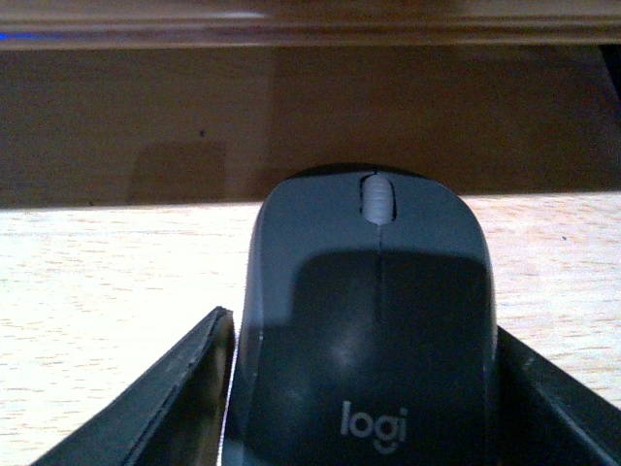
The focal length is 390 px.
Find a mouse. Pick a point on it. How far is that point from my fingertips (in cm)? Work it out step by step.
Where the fingertips would meet: at (341, 324), depth ≈ 10.0 cm
Mouse: at (373, 319), depth ≈ 8.0 cm
Forward = object depth - fingertip depth = 8.0 - 10.0 = -2.0 cm
Right of the fingertips ≈ 0.5 cm
Down from the fingertips ≈ -0.5 cm
Straight-line distance = √(forward² + right² + down²) = √((-2.0)² + 0.5² + (-0.5)²) = 2.1 cm
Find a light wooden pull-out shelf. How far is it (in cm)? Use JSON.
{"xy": [107, 273], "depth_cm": 11.1}
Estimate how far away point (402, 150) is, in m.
0.13
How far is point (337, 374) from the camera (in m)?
0.08
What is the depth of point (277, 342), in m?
0.08
